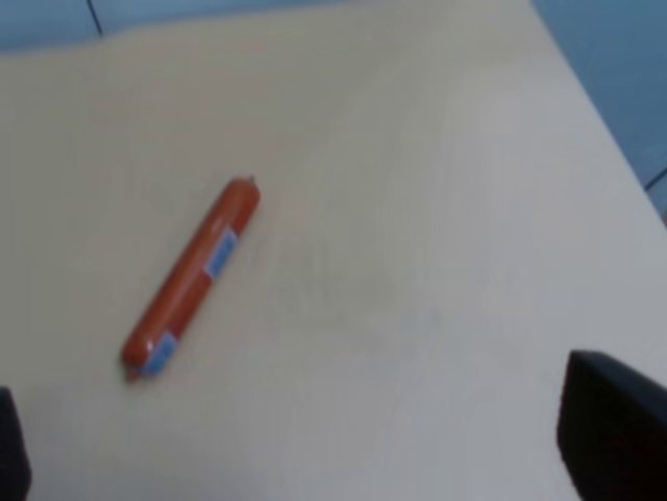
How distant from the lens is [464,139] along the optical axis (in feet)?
1.679

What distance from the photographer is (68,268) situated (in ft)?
1.470

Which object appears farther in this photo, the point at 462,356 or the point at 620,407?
the point at 462,356

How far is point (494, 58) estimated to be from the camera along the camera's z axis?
56.7 centimetres

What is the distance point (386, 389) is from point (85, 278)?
0.220 m

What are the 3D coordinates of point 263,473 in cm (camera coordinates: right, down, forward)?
(-4.3, 11.9, 36.4)

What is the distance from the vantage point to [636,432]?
0.314 ft

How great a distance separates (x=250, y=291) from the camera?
434mm

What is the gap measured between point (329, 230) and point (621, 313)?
0.203 m

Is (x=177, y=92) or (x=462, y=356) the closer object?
(x=462, y=356)

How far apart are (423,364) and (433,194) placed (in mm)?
140

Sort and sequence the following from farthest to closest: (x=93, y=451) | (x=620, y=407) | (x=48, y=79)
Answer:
(x=48, y=79) → (x=93, y=451) → (x=620, y=407)

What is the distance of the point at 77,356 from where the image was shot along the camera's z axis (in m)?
0.410

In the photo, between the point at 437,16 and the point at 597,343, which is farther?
the point at 437,16

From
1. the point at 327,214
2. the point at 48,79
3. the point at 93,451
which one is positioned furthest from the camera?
the point at 48,79

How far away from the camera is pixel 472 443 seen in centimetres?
37.3

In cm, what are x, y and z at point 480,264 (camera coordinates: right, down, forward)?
(9.8, 0.1, 44.3)

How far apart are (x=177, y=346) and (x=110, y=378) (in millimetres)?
44

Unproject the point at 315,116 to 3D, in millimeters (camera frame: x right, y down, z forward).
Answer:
(-20, -122, 531)

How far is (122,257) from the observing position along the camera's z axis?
0.453 m

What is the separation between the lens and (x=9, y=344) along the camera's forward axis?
415 millimetres

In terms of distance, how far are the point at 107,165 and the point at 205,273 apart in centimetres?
15.2

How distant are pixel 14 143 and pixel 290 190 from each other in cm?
23.1
